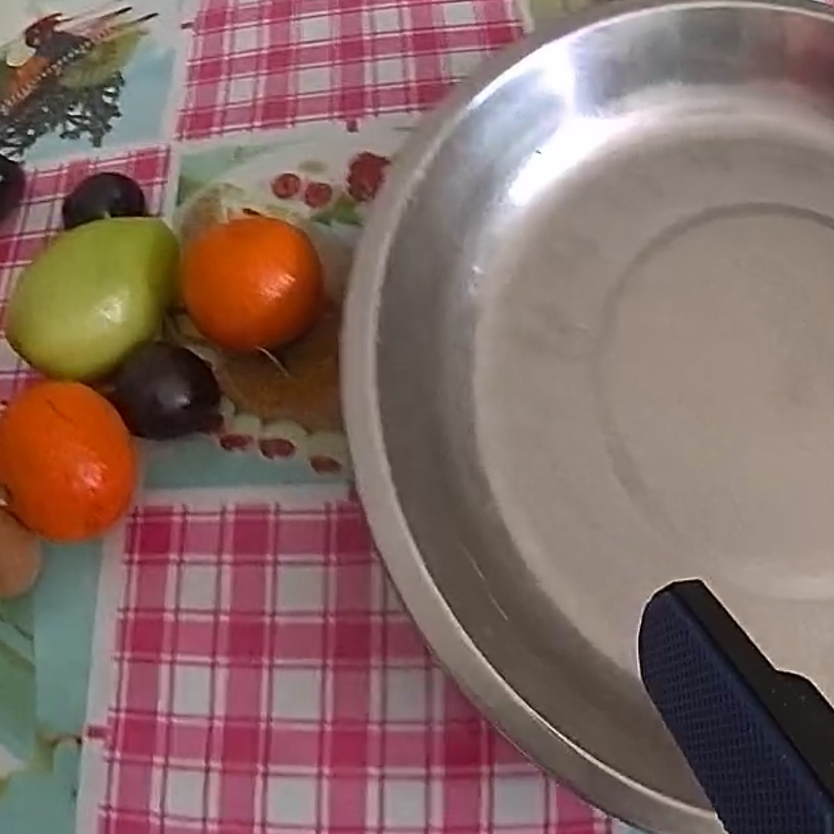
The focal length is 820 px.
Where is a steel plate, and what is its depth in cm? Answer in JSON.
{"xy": [726, 291], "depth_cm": 20.4}
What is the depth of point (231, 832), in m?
0.168
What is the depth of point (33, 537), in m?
0.201
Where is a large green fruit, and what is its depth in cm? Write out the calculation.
Location: (94, 298)
Edge pixels: (28, 362), (167, 224)
Size in pixels = sqrt((167 - 28)**2 + (362 - 224)**2) = 196 px
Actual size ~ 5.4 cm
Depth = focal length * actual size / size in pixels = 820 * 5.4 / 196 = 22.6 cm
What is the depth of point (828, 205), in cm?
20.6
